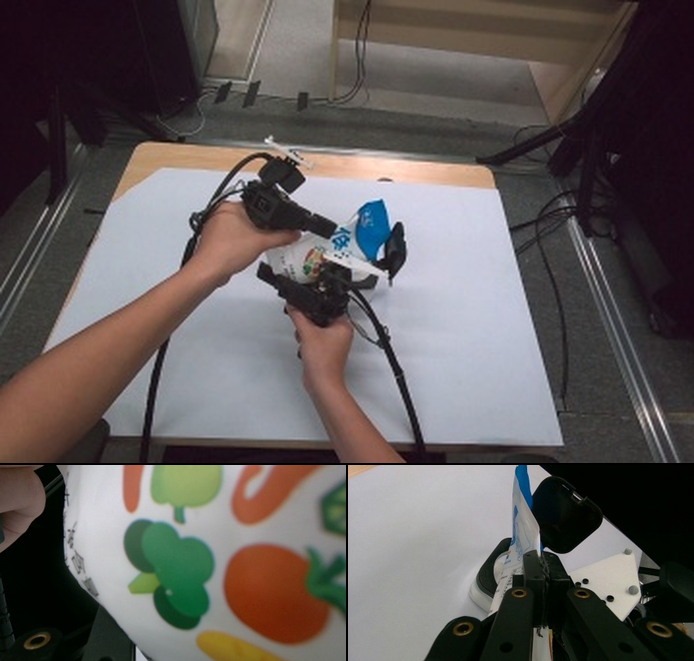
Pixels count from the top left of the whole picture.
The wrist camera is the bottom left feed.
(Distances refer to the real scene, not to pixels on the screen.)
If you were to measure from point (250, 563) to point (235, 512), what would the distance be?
12 millimetres

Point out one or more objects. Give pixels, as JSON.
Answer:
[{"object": "bag", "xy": [245, 542]}]

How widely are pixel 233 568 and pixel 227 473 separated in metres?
0.022

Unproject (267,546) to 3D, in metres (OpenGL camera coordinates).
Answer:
(0.021, 0.004, -0.045)

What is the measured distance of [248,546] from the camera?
0.046m

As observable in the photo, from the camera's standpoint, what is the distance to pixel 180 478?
5.0 cm

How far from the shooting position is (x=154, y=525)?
0.055 m

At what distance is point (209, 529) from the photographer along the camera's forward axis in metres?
0.049

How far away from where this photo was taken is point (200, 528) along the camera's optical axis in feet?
0.164

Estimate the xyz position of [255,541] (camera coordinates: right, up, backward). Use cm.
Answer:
(1.9, 0.5, -4.5)

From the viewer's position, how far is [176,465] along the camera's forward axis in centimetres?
4.9

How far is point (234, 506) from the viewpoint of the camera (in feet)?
0.151

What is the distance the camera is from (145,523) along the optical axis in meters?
0.056

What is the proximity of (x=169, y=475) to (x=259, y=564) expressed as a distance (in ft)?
0.102
